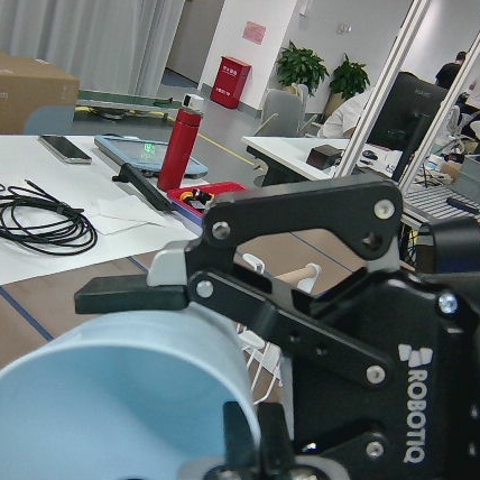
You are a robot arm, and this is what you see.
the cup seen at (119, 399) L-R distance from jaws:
51 millimeters to the left.
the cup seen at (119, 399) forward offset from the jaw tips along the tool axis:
39 millimeters.
